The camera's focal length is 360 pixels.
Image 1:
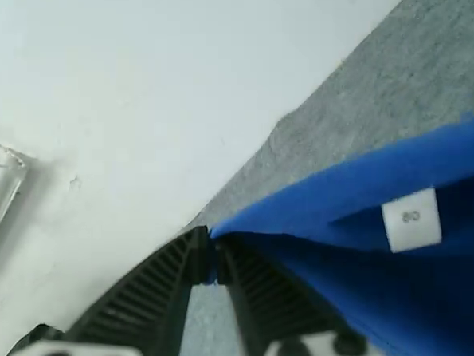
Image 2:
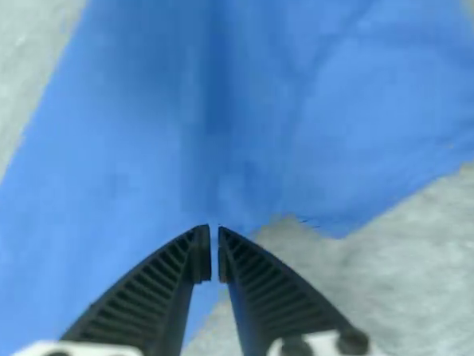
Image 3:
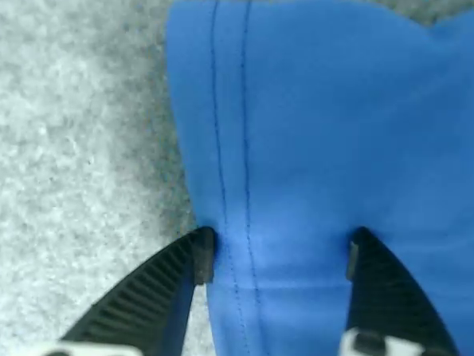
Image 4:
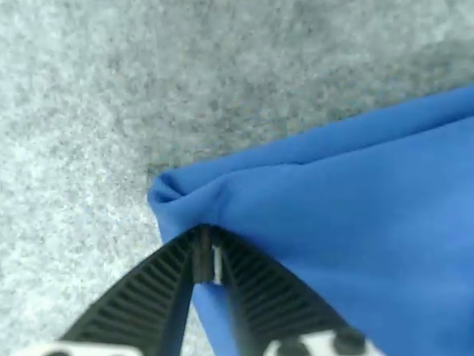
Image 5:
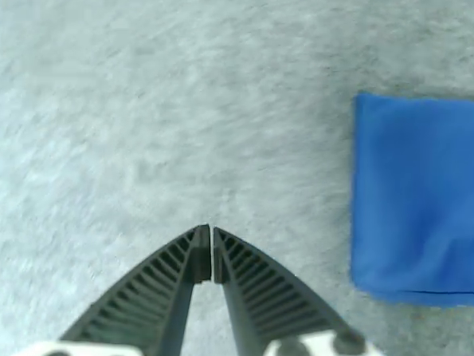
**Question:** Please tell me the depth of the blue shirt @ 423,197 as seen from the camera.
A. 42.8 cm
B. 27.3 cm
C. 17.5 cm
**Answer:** B.

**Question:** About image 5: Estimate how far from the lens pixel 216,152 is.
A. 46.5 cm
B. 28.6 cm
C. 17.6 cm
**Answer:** B.

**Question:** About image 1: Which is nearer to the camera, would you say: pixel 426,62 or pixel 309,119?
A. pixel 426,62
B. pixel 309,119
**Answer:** A.

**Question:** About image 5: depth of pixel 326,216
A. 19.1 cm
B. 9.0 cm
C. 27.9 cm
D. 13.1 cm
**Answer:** C.

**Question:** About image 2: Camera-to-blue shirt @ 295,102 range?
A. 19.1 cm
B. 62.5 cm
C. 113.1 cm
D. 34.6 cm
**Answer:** A.

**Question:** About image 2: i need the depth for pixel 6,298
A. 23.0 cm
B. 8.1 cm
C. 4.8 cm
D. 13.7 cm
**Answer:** A.

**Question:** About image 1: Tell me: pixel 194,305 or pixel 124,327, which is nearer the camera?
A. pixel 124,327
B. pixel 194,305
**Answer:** A.

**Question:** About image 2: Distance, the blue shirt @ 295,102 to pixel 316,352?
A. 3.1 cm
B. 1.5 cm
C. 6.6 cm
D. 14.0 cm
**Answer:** D.

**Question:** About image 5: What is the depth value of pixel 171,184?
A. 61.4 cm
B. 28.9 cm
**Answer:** B.

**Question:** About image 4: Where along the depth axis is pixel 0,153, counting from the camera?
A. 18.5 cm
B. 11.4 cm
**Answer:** B.

